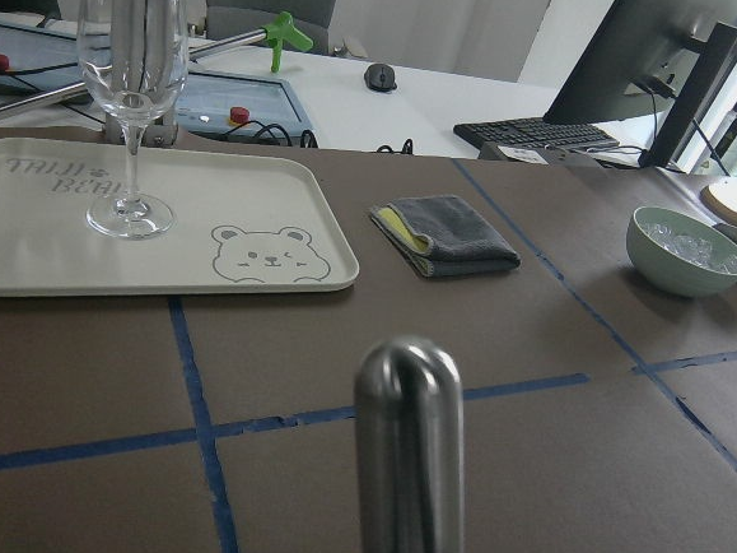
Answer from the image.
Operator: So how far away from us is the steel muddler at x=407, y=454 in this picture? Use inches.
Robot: 4.7
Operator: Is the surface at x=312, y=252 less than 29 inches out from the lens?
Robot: yes
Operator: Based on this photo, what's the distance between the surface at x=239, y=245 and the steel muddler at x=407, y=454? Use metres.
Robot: 0.430
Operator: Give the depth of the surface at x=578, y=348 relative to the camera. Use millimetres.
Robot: 534
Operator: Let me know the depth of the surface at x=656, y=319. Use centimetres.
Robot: 61.0
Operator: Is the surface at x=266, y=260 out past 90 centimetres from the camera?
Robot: no
